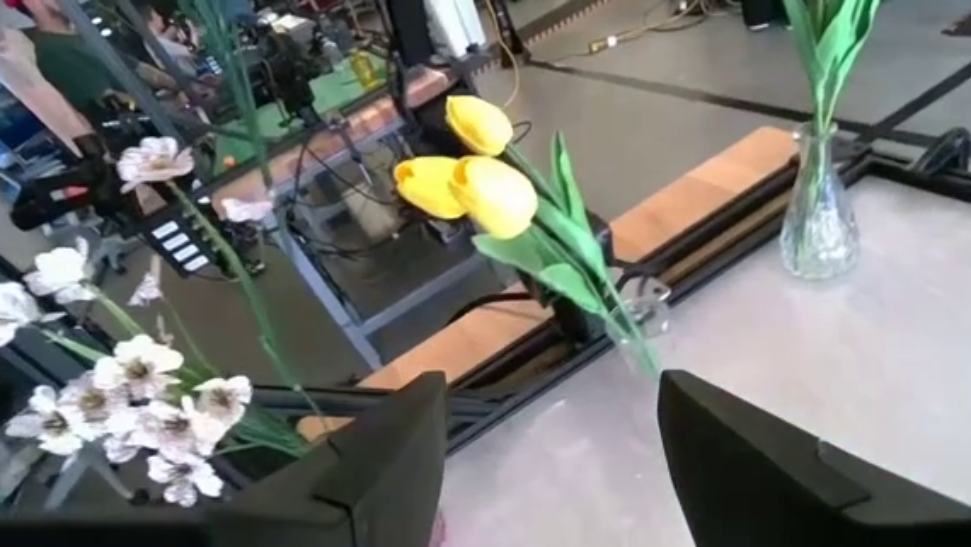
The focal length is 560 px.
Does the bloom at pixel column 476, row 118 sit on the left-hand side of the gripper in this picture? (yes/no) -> yes
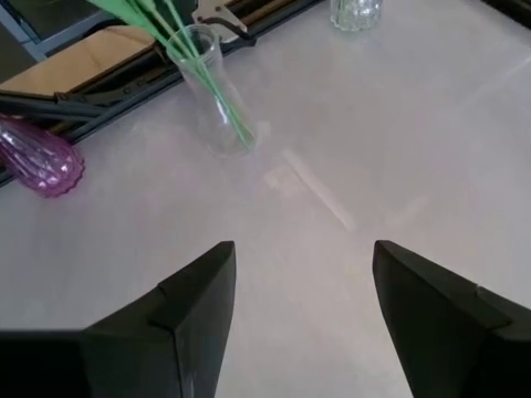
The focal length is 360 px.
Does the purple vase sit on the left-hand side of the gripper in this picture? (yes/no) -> yes
